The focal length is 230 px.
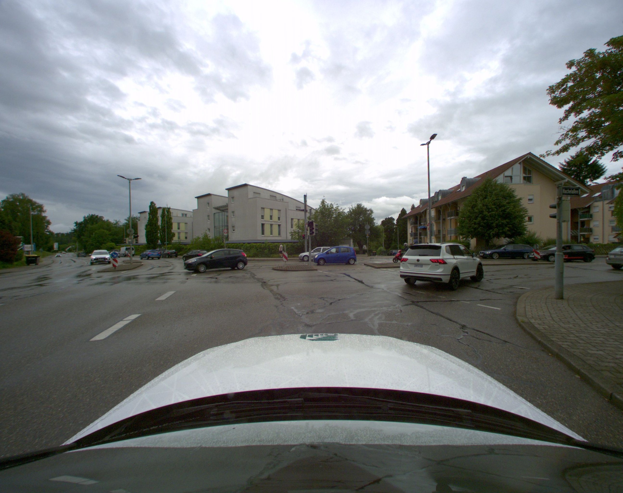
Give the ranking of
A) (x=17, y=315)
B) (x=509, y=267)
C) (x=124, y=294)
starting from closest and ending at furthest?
(x=17, y=315)
(x=124, y=294)
(x=509, y=267)

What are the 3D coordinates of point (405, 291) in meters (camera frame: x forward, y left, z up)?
(8.09, -3.10, -1.59)

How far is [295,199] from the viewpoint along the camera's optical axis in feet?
169

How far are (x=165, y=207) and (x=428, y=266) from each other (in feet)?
197

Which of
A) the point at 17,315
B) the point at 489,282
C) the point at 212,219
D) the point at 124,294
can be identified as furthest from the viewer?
the point at 212,219

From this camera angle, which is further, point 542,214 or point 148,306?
point 542,214

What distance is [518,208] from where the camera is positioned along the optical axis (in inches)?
1035

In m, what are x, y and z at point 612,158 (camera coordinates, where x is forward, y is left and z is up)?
(9.17, -11.68, 3.35)

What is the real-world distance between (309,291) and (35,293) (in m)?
11.1

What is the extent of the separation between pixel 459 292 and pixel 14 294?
1698 centimetres

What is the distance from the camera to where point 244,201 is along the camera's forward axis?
1676 inches

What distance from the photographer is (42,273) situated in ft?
69.3

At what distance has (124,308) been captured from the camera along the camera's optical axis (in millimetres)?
6196

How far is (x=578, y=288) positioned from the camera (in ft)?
24.9

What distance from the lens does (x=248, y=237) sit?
138 feet

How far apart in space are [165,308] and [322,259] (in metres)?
12.8

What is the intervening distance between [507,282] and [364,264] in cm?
912

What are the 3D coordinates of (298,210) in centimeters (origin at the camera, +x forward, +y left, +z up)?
(4919, 371, 713)

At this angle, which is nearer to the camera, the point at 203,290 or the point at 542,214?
the point at 203,290

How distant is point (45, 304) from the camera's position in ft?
23.3

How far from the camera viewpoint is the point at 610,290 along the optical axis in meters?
7.24

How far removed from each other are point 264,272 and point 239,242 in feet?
98.9

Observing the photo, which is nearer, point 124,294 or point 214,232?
point 124,294
